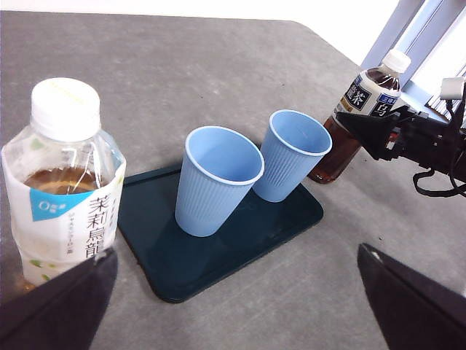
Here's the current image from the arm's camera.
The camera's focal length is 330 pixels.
Q: If the robot must leave behind whichever item appears nearer the bottom of the photo, which of the cup at <284, 156> or the dark bottle at <373, 94> does it take?
a. the cup b. the dark bottle
A: b. the dark bottle
Q: From this camera angle, which side of the dark bottle at <373, 94> should you avoid searching to find the cup at <284, 156>: left or right?
a. left b. right
A: b. right
Q: If the dark bottle at <373, 94> is pushed straight away from the cup at <284, 156>, which way does the dark bottle at <373, 94> slide in the image, right or left?
a. left b. right
A: b. right
